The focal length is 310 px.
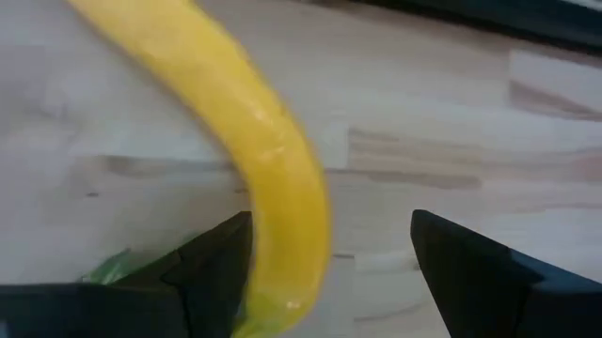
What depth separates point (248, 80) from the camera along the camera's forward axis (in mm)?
121

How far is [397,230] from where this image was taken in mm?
172

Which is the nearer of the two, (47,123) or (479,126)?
(47,123)

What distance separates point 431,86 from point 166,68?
14.8 centimetres

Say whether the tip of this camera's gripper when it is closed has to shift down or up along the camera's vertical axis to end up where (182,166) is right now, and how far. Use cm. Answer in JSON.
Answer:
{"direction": "up", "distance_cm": 2.2}

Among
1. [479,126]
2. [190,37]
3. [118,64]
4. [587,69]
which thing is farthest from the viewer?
[587,69]

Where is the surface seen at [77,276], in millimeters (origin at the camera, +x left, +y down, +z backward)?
(96, 44, -128)

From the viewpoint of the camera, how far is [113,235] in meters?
0.13

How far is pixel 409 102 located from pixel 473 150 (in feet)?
0.18

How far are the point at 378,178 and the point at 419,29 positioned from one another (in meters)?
0.10

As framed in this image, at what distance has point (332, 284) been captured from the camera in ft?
0.52

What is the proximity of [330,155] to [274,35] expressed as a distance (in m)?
0.07

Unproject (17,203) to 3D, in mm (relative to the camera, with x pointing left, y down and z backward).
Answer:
(117, 13, -124)

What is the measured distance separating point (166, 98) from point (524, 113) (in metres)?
0.22

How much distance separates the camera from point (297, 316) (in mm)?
131

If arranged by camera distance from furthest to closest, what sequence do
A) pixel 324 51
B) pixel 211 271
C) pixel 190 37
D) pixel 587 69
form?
1. pixel 587 69
2. pixel 324 51
3. pixel 190 37
4. pixel 211 271

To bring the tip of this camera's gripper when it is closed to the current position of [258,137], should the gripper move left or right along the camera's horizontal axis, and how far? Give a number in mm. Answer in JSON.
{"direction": "left", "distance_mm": 28}

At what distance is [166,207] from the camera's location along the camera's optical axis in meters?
0.14

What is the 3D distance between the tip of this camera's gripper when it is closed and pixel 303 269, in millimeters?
31

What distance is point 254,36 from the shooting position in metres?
0.16

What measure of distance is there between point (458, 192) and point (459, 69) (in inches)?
3.09

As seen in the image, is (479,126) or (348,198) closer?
(348,198)

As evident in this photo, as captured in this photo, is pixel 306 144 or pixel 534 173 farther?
pixel 534 173

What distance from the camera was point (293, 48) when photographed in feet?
0.53

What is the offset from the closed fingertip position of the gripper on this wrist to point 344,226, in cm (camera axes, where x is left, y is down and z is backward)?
(-1.2, 1.0, -5.4)

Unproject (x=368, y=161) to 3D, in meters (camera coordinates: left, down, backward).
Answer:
(-0.036, -0.006, -0.170)

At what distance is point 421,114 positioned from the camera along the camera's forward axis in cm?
18.2
